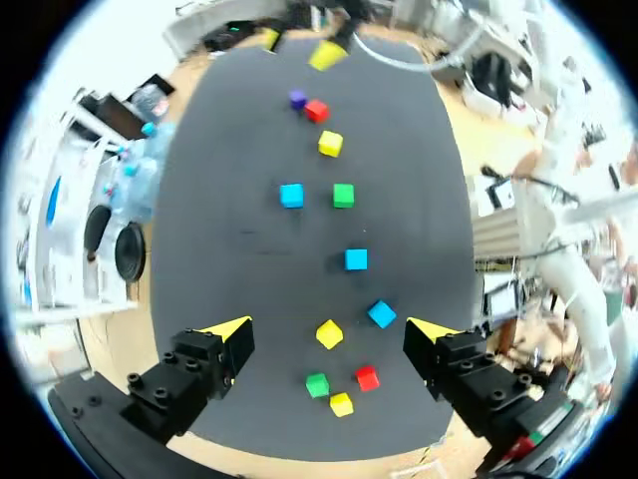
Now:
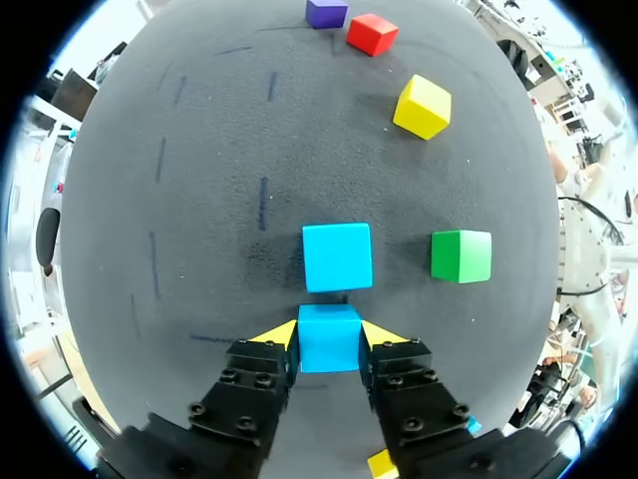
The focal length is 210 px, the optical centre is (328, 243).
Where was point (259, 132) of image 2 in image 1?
[272, 162]
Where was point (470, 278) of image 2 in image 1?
[341, 201]
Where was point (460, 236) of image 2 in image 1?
[335, 187]
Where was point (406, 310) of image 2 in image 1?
[324, 221]
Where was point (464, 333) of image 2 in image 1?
[361, 239]
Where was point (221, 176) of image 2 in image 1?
[259, 177]
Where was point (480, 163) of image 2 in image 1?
[368, 161]
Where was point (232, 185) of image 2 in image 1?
[263, 179]
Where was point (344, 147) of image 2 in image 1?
[301, 165]
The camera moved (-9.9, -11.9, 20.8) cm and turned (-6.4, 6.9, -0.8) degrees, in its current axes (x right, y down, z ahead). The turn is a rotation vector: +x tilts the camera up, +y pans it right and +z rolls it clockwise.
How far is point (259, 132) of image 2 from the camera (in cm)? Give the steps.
Same point in image 1: (272, 162)
Lens distortion: too large to triangulate
Depth ≈ 11.6 cm
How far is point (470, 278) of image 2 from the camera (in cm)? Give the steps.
Same point in image 1: (341, 201)
Lens distortion: too large to triangulate
Depth ≈ 10.0 cm
